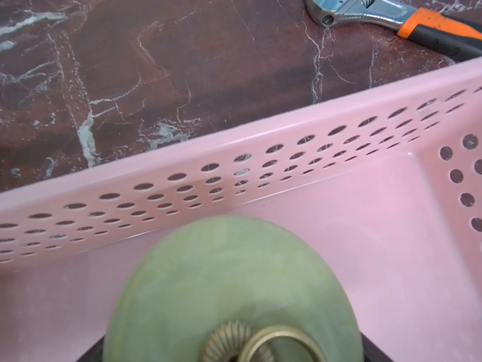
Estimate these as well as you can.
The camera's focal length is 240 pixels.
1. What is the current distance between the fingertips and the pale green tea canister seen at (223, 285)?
The distance separating the pale green tea canister seen at (223, 285) from the fingertips is 3.8 centimeters.
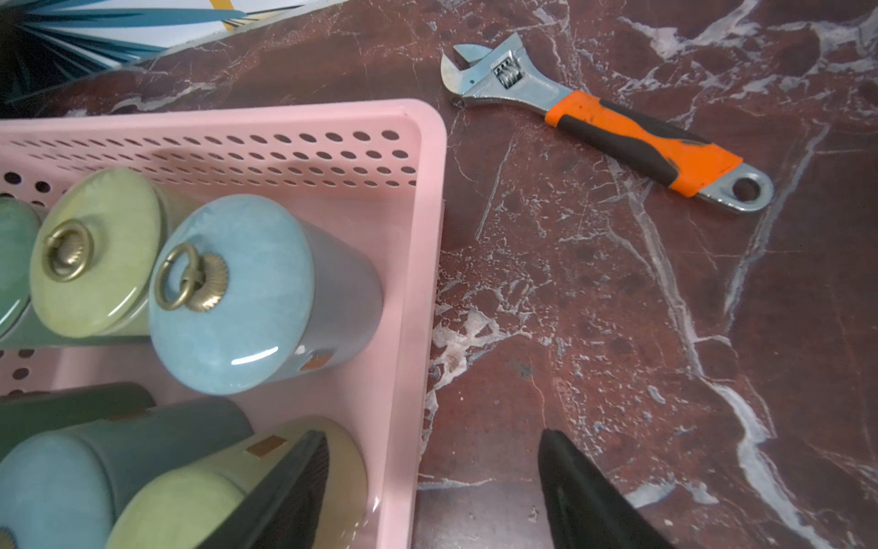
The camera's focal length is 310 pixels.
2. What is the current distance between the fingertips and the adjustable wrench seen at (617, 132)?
The distance separating the adjustable wrench seen at (617, 132) from the fingertips is 18.5 centimeters.
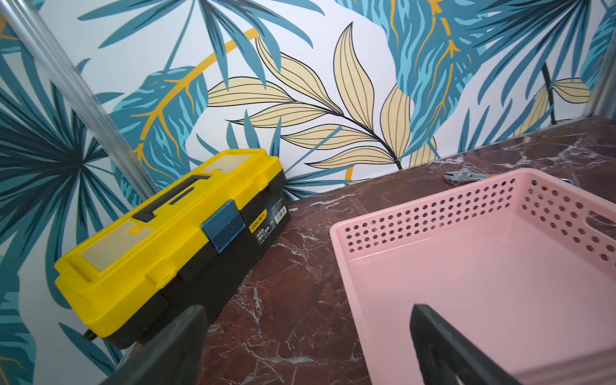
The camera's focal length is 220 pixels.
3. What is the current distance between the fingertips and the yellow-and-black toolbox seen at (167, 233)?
The distance separating the yellow-and-black toolbox seen at (167, 233) from the fingertips is 27.3 centimeters.
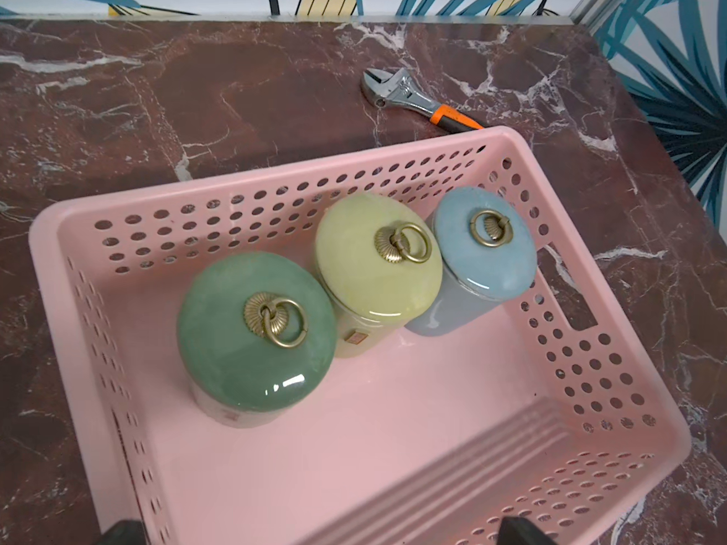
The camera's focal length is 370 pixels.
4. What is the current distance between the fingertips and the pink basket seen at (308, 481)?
The distance separating the pink basket seen at (308, 481) from the fingertips is 16.4 centimeters.
